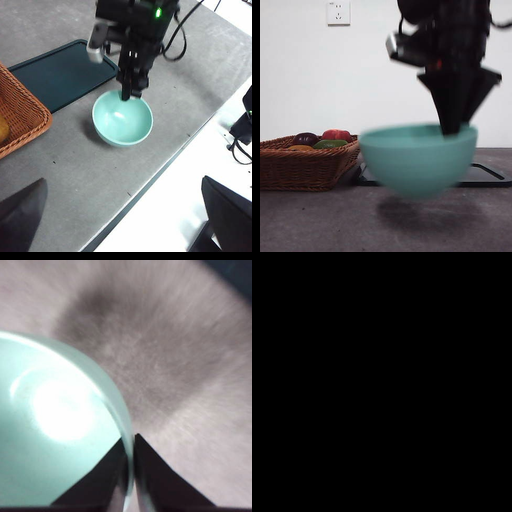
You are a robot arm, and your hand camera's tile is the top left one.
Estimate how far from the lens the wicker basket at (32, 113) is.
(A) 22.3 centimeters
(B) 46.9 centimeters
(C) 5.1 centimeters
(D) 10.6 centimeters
(B) 46.9 centimeters
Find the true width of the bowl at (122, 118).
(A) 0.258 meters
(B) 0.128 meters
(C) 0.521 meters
(B) 0.128 meters
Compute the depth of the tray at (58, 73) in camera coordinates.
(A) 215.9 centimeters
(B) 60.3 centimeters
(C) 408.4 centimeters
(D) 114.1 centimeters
(B) 60.3 centimeters
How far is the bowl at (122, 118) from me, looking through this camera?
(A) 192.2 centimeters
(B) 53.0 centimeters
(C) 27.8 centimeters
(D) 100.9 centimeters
(B) 53.0 centimeters
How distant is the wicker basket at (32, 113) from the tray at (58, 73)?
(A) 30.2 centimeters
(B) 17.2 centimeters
(B) 17.2 centimeters
